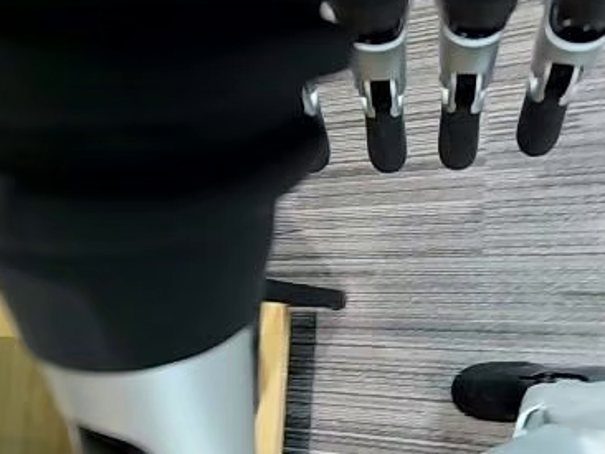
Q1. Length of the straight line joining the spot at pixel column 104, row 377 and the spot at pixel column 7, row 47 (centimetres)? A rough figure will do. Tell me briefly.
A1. ~4cm

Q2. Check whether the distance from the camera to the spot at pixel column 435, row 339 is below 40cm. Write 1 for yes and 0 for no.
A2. 0

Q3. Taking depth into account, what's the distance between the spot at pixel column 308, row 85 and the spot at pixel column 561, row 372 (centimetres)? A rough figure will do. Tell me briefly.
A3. Approximately 56cm.

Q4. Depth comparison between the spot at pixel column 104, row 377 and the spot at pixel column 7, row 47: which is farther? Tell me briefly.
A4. the spot at pixel column 104, row 377

